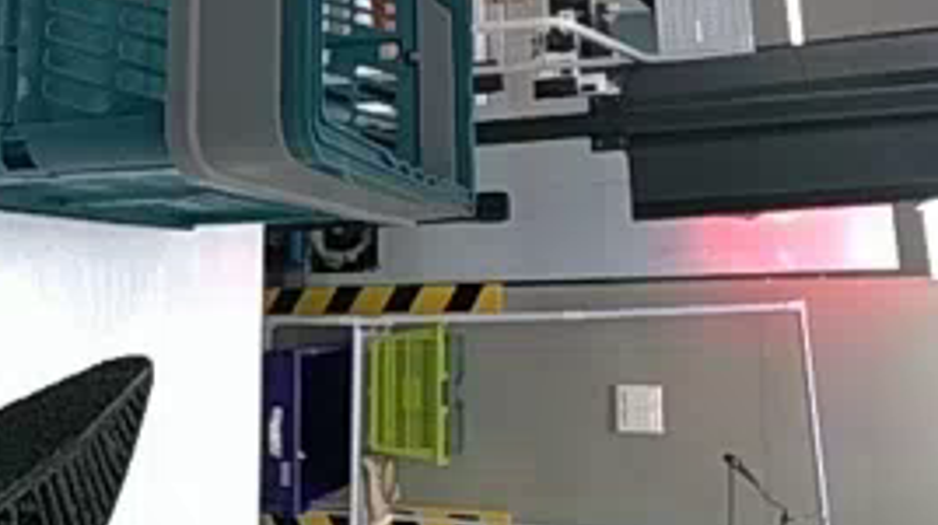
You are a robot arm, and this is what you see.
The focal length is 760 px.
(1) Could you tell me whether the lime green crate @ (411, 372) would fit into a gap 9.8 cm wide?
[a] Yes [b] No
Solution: b
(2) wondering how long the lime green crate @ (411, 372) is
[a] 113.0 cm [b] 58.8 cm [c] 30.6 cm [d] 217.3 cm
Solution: c
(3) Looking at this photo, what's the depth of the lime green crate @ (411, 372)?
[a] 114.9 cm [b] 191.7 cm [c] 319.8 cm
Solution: b
